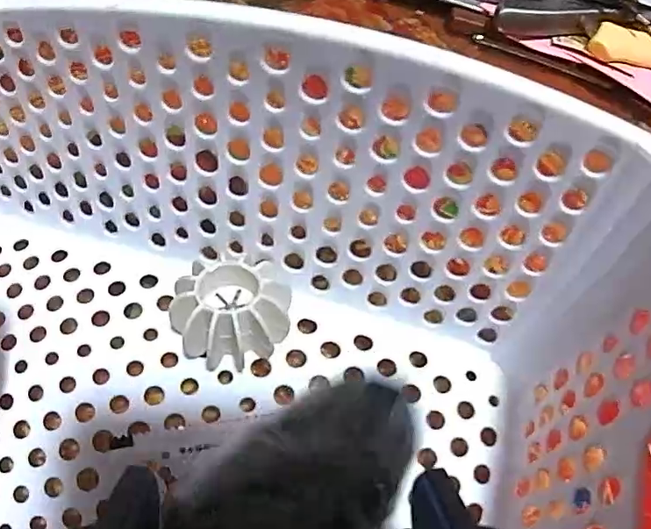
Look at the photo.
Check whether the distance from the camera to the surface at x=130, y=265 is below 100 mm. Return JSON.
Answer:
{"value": false}
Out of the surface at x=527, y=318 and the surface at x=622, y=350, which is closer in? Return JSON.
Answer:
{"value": "surface at x=622, y=350"}
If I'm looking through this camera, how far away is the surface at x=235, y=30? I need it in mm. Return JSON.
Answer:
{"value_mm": 139}
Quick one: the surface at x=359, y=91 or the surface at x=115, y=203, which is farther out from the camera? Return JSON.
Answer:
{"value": "surface at x=115, y=203"}
